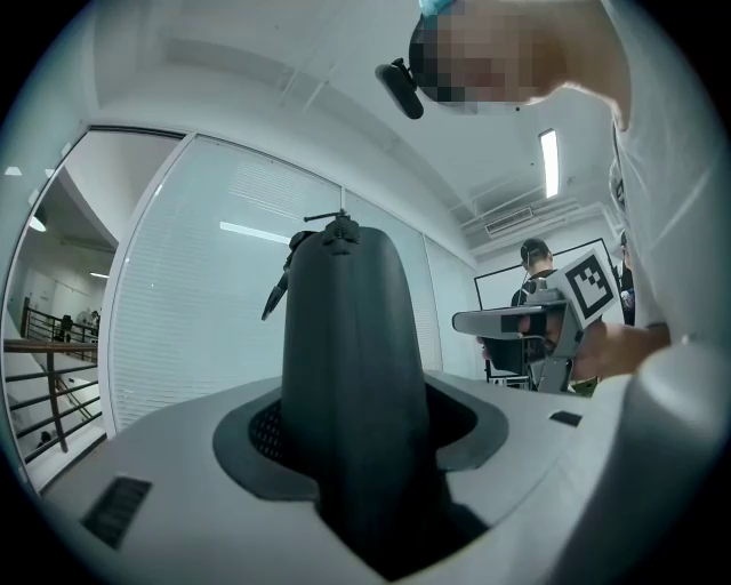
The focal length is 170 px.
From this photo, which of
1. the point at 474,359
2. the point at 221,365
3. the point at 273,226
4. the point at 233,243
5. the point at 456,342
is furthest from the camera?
the point at 474,359

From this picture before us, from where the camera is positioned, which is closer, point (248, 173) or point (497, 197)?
point (248, 173)

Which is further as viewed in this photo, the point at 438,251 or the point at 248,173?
the point at 438,251

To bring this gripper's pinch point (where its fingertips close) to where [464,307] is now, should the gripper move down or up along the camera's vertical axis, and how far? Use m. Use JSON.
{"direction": "down", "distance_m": 0.202}

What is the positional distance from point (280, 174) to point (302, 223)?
1.271 feet

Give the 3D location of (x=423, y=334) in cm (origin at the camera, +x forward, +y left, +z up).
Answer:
(157.5, -54.7, -40.8)

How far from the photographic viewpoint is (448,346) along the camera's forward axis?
187.1 cm

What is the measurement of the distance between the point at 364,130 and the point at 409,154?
71.5 cm

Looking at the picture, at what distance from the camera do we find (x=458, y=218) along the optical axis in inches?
128.70

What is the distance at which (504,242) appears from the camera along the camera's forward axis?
2934mm

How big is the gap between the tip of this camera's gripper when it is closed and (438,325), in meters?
1.890

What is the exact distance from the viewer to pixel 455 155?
1.958 m

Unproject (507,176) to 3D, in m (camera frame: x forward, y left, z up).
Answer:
(2.115, -2.411, 1.958)

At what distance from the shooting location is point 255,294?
2.406ft

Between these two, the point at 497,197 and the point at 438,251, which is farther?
the point at 497,197

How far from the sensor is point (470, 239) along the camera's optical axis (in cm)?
352.5

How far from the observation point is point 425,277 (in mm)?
1812

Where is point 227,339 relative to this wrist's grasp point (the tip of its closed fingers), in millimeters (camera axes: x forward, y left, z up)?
(505, 602, -156)

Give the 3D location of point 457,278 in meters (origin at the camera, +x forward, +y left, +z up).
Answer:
(2.488, -1.418, 0.206)

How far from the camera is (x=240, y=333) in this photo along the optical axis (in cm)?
65.5

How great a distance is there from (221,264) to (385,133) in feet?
7.658

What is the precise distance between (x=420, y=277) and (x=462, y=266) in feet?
5.072

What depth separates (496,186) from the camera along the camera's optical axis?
7.748 feet

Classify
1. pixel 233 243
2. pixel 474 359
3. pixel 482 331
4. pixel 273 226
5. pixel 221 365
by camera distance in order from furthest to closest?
pixel 474 359, pixel 273 226, pixel 233 243, pixel 221 365, pixel 482 331

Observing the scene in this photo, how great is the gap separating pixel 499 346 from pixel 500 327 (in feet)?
0.171

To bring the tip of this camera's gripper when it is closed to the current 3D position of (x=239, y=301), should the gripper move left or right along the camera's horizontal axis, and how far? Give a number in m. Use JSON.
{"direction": "left", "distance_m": 0.580}

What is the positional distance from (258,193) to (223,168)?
27.2cm
